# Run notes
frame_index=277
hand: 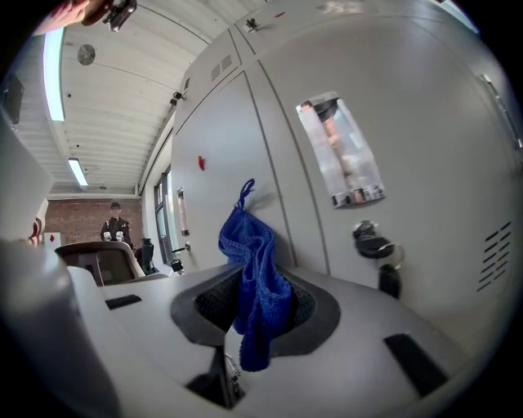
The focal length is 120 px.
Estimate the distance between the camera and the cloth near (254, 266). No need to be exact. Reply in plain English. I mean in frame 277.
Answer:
10 cm or so.
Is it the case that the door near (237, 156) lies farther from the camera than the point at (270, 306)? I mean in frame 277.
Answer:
Yes.
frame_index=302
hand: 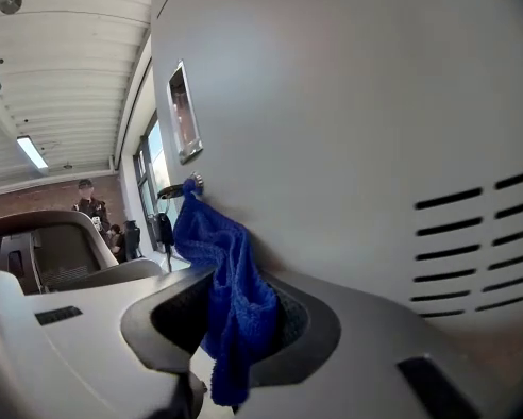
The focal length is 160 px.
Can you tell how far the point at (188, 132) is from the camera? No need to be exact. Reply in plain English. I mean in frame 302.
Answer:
It's 12 cm away.
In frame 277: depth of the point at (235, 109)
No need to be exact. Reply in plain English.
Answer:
Maybe 15 cm.
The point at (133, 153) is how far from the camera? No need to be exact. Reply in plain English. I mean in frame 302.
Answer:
Approximately 287 cm.
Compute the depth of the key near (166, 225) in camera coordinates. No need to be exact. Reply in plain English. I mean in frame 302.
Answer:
About 13 cm.
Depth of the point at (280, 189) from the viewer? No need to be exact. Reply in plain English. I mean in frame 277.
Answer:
Somewhere near 12 cm.
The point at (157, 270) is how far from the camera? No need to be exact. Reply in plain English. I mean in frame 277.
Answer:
It's 225 cm away.
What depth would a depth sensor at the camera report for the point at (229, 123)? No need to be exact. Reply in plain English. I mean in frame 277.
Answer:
Roughly 16 cm.
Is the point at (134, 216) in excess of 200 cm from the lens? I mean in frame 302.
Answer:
Yes.
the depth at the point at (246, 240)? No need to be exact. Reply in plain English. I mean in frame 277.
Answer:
Approximately 12 cm.
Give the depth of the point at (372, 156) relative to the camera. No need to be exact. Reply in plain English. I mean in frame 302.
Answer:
About 6 cm from the camera.
